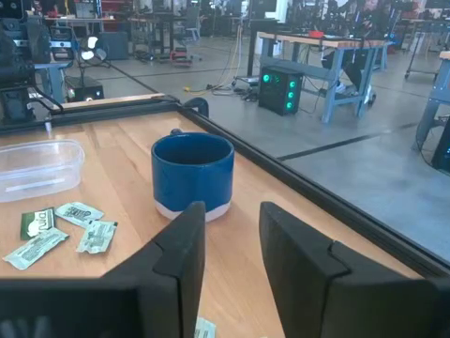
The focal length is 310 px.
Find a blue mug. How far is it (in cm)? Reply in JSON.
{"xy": [191, 155], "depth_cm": 41.6}
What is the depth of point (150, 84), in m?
3.822
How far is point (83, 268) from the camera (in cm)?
30.1
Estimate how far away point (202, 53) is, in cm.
501.0
